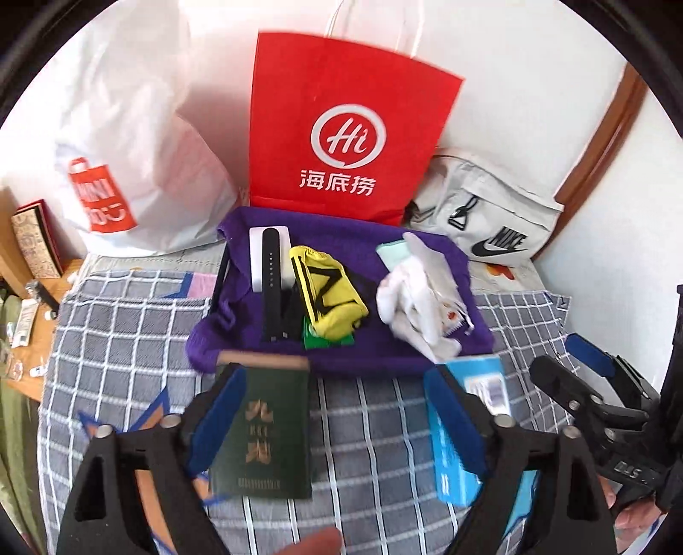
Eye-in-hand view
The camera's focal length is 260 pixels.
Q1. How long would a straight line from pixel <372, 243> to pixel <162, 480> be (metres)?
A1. 0.369 metres

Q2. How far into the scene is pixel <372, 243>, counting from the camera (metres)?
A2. 0.377 metres

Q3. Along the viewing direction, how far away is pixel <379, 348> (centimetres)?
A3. 29.5 centimetres

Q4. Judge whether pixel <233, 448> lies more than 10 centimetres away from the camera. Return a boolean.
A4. true

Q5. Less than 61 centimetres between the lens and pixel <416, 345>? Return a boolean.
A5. true

